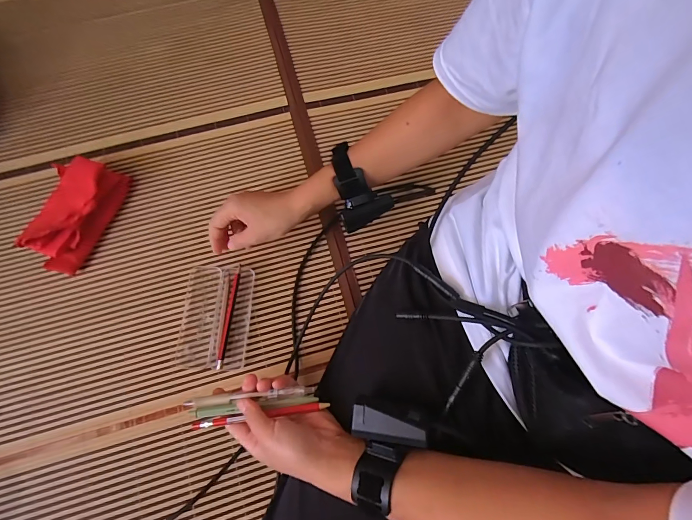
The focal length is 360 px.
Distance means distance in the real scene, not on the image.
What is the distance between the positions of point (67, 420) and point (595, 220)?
58.0 centimetres

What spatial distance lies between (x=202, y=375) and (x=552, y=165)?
0.442 meters

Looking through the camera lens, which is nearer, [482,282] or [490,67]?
[490,67]

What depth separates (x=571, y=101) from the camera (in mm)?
221

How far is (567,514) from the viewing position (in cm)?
24.7

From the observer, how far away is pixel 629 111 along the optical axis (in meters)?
0.180

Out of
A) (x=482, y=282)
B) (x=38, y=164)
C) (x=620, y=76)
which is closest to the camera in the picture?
(x=620, y=76)

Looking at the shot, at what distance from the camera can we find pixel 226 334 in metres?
0.475

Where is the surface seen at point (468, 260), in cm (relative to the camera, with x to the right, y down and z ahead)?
(12.6, 0.1, 36.9)

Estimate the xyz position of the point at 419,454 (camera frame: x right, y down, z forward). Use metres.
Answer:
(0.065, 0.171, 0.317)

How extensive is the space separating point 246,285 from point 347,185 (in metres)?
0.199

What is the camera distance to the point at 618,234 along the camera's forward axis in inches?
7.95

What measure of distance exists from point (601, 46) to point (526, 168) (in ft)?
0.334

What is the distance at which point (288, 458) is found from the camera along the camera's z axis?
334 mm

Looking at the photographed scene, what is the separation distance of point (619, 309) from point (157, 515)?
504 mm

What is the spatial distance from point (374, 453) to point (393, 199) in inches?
11.51

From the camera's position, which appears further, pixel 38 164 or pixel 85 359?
pixel 38 164

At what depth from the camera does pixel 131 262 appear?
0.509 m

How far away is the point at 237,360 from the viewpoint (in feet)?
1.532

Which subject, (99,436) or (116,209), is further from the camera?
(116,209)

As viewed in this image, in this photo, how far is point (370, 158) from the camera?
414 mm

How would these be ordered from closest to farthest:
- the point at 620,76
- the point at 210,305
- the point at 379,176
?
the point at 620,76, the point at 379,176, the point at 210,305

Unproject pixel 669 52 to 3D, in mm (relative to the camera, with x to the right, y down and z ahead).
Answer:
(146, -94, 163)
